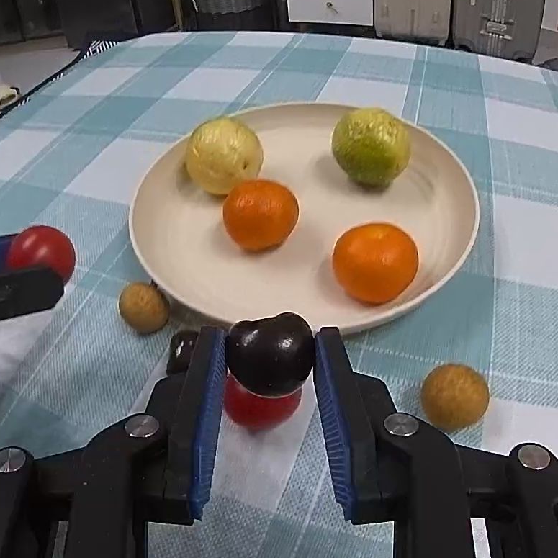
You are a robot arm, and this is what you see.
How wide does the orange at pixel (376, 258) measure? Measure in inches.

Just about 1.6 inches.

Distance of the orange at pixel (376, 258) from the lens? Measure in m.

Approximately 0.196 meters.

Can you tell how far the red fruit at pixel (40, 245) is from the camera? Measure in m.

Close to 0.164 meters.

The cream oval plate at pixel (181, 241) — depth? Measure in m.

It's roughly 0.256 meters from the lens.

